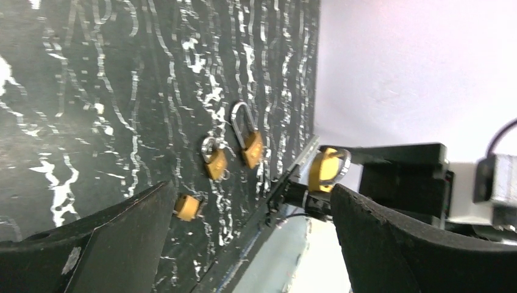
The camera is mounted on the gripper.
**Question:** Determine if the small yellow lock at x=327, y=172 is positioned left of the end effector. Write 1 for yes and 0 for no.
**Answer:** 0

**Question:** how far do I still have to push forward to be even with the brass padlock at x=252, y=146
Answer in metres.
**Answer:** About 0.215 m, forward only.

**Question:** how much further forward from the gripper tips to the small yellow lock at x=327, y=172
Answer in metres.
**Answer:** Looks like 0.082 m.

